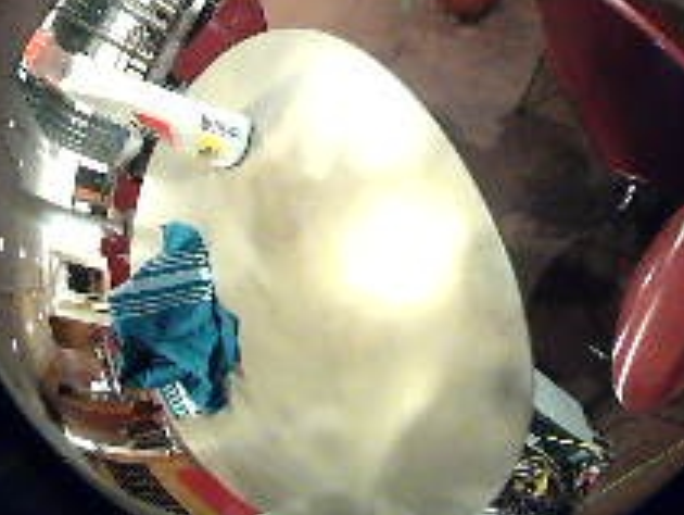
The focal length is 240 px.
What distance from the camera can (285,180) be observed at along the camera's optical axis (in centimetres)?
22.6

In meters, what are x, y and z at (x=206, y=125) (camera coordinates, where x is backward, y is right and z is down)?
(-0.211, -0.144, -0.118)

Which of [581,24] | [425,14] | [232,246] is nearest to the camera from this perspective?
[581,24]

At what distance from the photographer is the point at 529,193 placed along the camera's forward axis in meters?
0.708

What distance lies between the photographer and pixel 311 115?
0.205 m

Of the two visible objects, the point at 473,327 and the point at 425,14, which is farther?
the point at 425,14

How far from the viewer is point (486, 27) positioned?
0.636 meters

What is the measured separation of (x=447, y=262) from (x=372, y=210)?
0.062m

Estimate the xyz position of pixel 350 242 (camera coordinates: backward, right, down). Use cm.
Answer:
(-18.5, 0.6, -1.0)

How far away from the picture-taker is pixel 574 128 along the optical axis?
0.554 meters

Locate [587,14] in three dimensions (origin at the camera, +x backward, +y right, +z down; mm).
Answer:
(-62, 201, -165)

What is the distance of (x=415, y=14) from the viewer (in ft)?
2.719

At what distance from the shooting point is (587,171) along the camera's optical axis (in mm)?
564

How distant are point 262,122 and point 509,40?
1.144m

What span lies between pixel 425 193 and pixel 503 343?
0.104 meters

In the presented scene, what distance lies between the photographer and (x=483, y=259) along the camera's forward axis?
133 mm

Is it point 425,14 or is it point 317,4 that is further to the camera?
point 317,4

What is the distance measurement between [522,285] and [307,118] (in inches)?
35.41

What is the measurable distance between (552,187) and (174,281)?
1025 mm

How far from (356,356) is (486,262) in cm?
11.4

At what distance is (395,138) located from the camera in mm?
156

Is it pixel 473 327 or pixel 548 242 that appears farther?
pixel 548 242

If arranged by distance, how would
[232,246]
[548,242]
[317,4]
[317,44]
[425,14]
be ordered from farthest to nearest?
[317,4], [425,14], [548,242], [232,246], [317,44]
